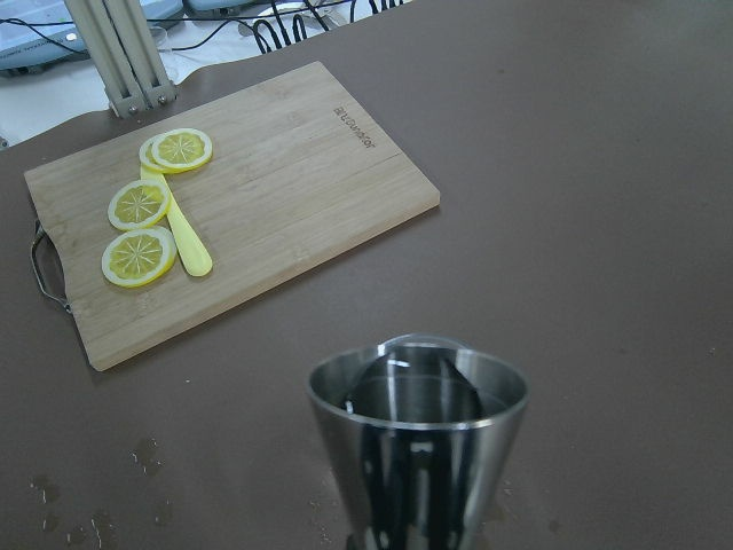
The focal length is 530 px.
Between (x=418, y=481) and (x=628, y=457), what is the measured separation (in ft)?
0.81

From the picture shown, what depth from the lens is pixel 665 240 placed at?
48.2 centimetres

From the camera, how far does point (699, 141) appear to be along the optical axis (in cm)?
55.0

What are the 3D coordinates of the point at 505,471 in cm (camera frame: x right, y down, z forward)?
(9.8, 13.7, 37.6)

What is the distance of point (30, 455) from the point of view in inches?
15.23

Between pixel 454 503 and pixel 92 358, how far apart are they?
1.038 ft

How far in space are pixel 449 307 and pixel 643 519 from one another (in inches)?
7.96

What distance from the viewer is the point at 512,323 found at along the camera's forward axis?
43.9 cm

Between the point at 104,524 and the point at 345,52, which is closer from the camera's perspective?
the point at 104,524

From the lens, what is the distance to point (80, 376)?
419mm

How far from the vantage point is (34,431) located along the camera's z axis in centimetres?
39.6

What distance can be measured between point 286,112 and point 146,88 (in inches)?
6.01

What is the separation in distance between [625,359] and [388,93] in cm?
37.2

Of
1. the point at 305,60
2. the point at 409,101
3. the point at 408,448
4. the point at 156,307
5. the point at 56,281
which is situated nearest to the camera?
the point at 408,448

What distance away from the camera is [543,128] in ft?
1.85

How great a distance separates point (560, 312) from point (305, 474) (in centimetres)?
24.2

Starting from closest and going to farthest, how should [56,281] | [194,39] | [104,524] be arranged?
[104,524]
[56,281]
[194,39]

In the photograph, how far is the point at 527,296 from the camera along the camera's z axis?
453 millimetres

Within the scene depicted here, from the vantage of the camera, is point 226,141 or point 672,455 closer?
point 672,455

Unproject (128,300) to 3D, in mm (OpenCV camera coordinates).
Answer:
(-195, 19, 436)

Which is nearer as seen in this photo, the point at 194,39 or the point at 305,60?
the point at 305,60

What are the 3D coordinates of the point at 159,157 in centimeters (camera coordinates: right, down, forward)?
(-19.7, -11.5, 50.7)

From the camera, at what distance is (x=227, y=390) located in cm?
41.1
